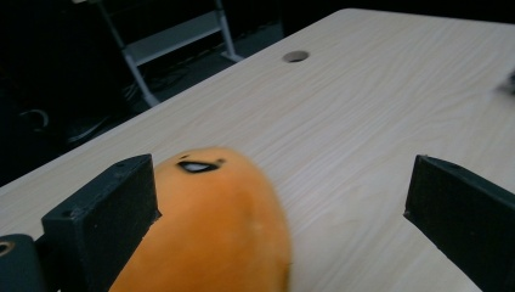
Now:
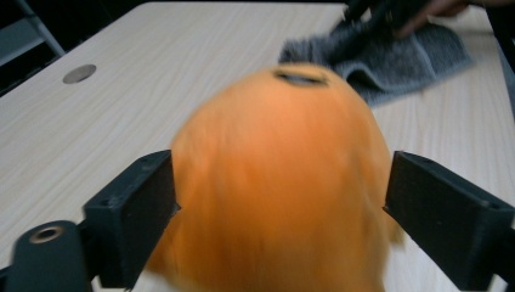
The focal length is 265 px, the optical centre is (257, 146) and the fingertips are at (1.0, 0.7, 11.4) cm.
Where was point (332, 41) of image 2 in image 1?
out of view
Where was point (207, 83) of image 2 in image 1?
[420, 84]
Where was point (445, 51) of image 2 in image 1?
out of view
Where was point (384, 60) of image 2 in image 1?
out of view
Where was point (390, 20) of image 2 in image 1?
out of view
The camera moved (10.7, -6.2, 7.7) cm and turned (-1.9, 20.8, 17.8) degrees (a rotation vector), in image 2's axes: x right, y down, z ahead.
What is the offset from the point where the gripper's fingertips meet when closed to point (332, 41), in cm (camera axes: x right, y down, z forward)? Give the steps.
In image 1: out of view, so can't triangulate
Estimated depth ~ 26.3 cm
Right of the camera = (x - centre x) * depth / focal length = (332 - 257) * 26.3 / 265 = 7.4 cm
Down from the camera = (y - centre y) * depth / focal length = (41 - 146) * 26.3 / 265 = -10.4 cm
From the fingertips = (right, down, depth) - fingertips = (7.4, -10.4, 26.3) - (1.0, 0.7, 11.4) = (6.4, -11.1, 14.9) cm
Between the fingers? no
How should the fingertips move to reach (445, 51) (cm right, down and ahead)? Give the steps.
In image 1: out of view, so can't triangulate
Estimated depth ~ 27.2 cm
Right of the camera ~ 19.5 cm
Down from the camera ~ -9.8 cm
From the fingertips = (right, down, depth) - fingertips = (19.5, -9.8, 27.2) - (1.0, 0.7, 11.4) = (18.5, -10.5, 15.8) cm
Between the fingers? no
